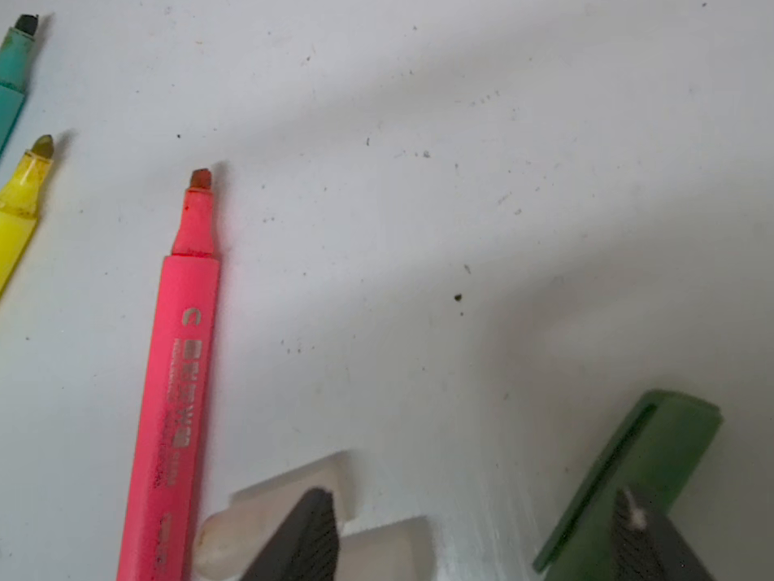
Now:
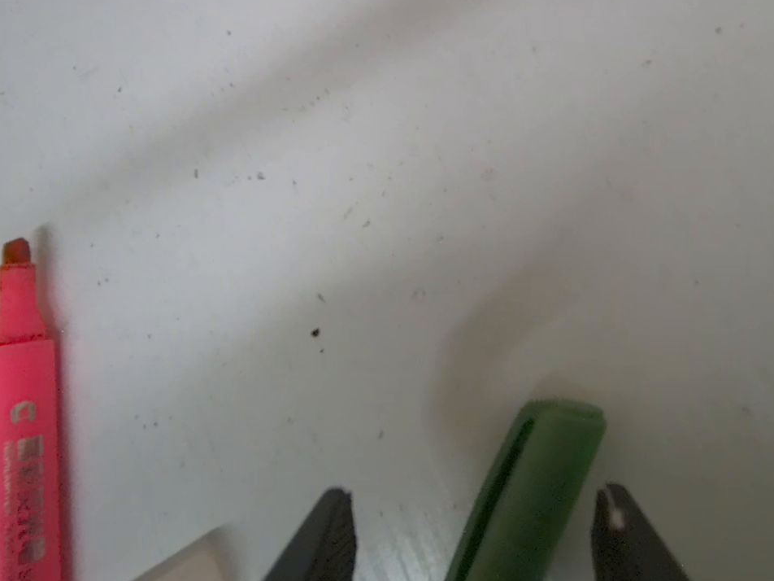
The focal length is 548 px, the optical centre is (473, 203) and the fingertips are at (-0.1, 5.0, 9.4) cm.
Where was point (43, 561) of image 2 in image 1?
[186, 449]
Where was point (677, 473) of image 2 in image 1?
out of view
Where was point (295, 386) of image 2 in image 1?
[432, 341]
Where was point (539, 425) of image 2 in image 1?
[661, 409]
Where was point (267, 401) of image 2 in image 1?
[404, 349]
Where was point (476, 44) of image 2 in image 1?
[637, 76]
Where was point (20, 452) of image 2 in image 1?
[184, 351]
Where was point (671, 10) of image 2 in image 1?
out of view
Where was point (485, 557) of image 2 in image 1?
[593, 516]
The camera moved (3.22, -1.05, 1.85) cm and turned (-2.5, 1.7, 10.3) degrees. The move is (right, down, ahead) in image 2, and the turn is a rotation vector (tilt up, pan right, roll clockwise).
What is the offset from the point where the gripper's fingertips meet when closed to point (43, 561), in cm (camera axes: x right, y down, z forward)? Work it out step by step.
Same point in image 1: (186, 449)
Lens distortion: small
With the camera's turn undone = (186, 449) rotated by (2.5, -1.7, -10.3) degrees = (218, 472)
Disparity in x = 218 - 43 = 175 px
Pixels from centre = 218 - 473 = -255 px
Depth = (focal length * move right - pixels from centre * move ahead) / disparity = (548 * 3.22 - (-255) * 1.85) / 175 = (1764.56 - (-471.75)) / 175 = 2236.31 / 175 = 12.8 cm
Right of the camera ≈ -10.1 cm
Down from the camera ≈ 7.9 cm
Offset = (right, down, depth) - fingertips = (-10.1, 7.9, 12.8) - (-0.1, 5.0, 9.4) = (-10.0, 2.9, 3.4) cm
Is that point where the fingertips would close? no
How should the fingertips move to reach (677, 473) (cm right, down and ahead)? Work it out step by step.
Same point in image 1: out of view, so can't triangulate
Depth ≈ 10.8 cm
Right of the camera ≈ 4.0 cm
Down from the camera ≈ 5.0 cm
Offset = (right, down, depth) - fingertips = (4.0, 5.0, 10.8) - (-0.1, 5.0, 9.4) = (4.1, 0.0, 1.4) cm
Is that point where the fingertips would close? maybe
